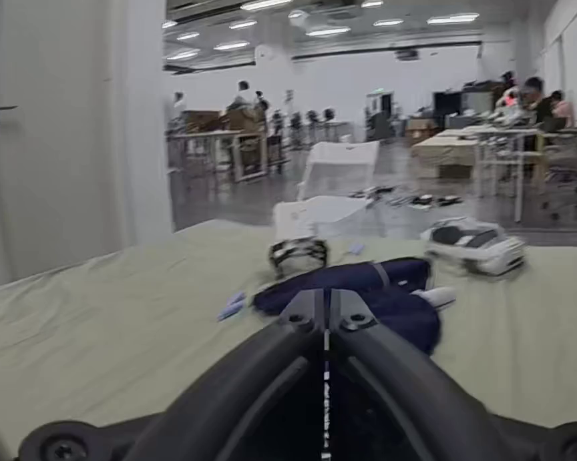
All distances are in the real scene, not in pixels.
How far from pixel (x=93, y=87) is pixel (x=425, y=301)?
6.9 feet.

Depth of pixel (x=43, y=373) from the viewer?
1.9 feet.

From where this photo was taken, how far away is pixel (x=425, y=301)?
2.3 feet.

Checking: how far is pixel (x=93, y=87) from my camera right now?
6.4 feet.

Guess how far pixel (x=435, y=167) is from the lens.
15.9 feet.

